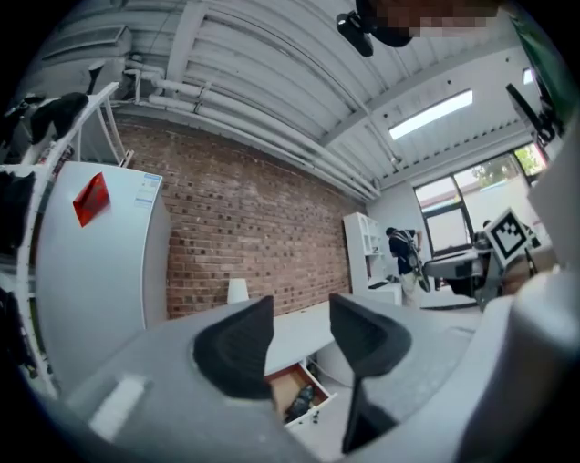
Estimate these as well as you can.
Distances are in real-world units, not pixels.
Compute the norm of the vector from the spot at (386,240) to the spot at (299,255).
6.4 ft
Depth estimate for the spot at (299,255), please.
4.8 ft
Roughly how far is the spot at (293,241) from the spot at (393,297) in the actual scene?
4.6 ft
I'd like to know the distance between the spot at (399,131) and the spot at (300,307).
7.3 ft
I need to know: is the spot at (365,187) nearer the camera than the spot at (393,297) is? Yes or no?
No
6 ft — is the spot at (300,307) closer than that to the camera? Yes or no?
Yes
Taking 2 ft as the threshold, is the spot at (399,131) beyond it from the camera? Yes or no?
Yes
